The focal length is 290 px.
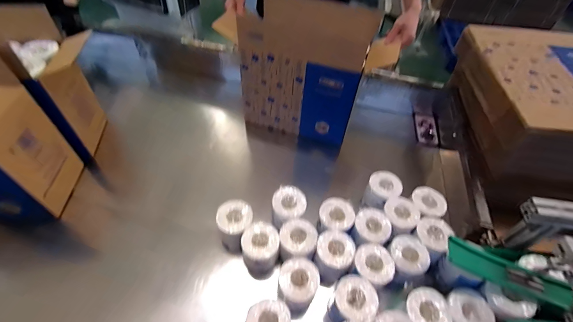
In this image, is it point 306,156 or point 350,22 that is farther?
point 306,156

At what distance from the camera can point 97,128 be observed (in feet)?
3.535

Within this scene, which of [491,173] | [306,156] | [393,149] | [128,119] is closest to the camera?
[491,173]

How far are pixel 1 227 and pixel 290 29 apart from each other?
42.35 inches

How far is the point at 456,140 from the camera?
104.3 centimetres

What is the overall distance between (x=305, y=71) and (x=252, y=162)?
43.4cm

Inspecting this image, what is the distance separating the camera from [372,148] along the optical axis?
5.084 feet

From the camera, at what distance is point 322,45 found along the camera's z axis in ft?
2.861

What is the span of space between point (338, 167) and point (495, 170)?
880 mm

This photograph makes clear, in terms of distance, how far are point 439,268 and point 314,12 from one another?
0.803 m

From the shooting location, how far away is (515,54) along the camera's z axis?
36.75 inches

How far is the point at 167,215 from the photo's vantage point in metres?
0.963

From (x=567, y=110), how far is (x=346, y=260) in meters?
0.704

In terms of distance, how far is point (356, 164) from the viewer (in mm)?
1609

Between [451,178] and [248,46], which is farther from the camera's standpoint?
[451,178]

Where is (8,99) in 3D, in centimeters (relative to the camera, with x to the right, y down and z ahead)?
(-66.6, -14.8, 69.5)

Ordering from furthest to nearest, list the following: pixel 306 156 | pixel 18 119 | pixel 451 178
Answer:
1. pixel 306 156
2. pixel 451 178
3. pixel 18 119

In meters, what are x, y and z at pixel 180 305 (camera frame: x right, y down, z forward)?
(-0.274, 0.373, 0.751)

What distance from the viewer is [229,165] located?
1143 mm

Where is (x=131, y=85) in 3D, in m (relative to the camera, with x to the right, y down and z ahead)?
(-0.856, -0.413, 1.597)

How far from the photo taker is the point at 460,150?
1.007 meters

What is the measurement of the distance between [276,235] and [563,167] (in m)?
0.963

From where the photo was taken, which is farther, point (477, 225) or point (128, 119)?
point (128, 119)
